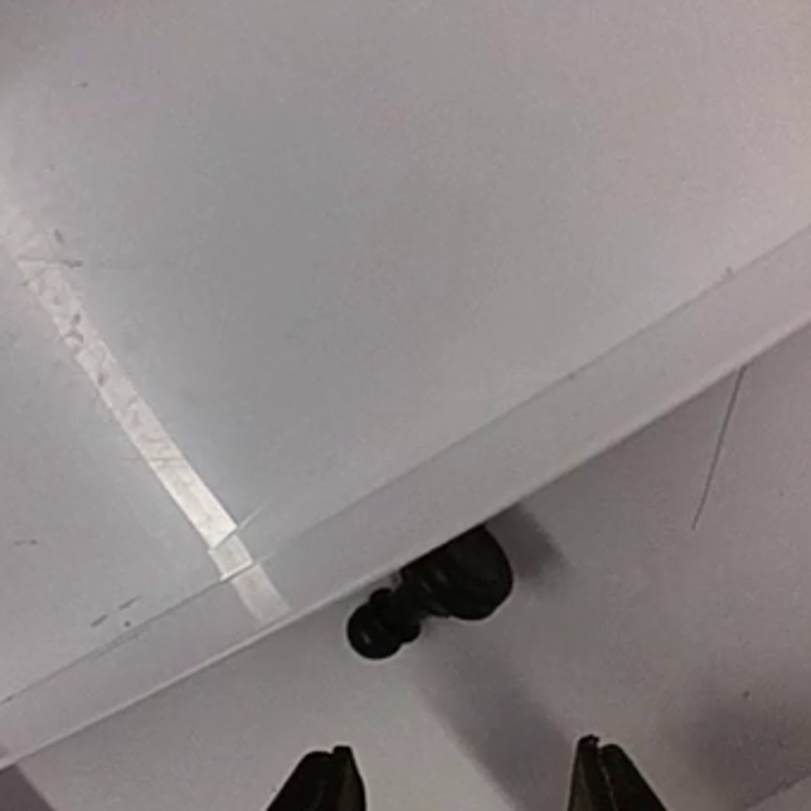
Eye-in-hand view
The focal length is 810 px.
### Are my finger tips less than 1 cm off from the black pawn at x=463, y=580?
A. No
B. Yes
A

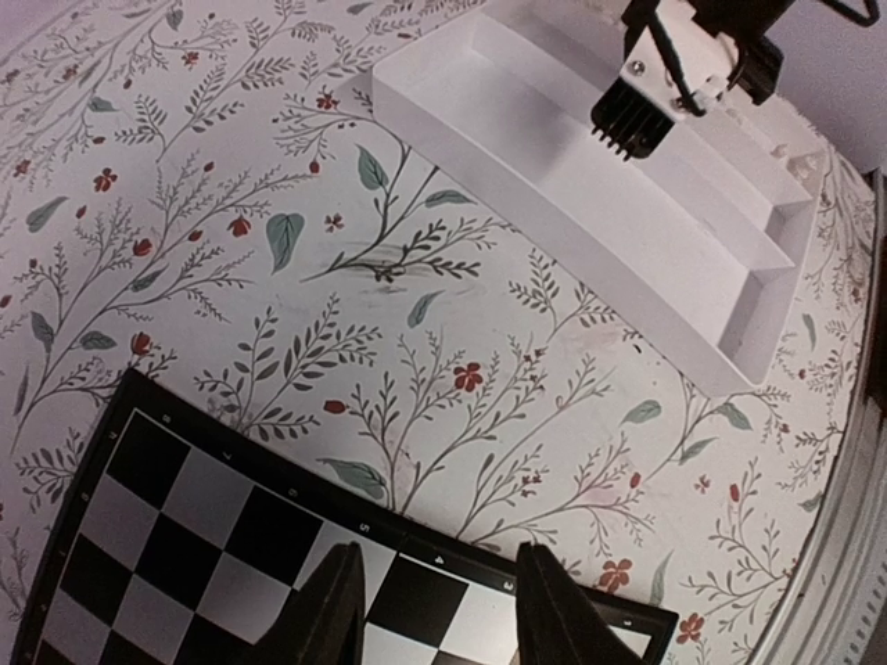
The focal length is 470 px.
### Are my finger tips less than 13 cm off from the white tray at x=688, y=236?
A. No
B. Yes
A

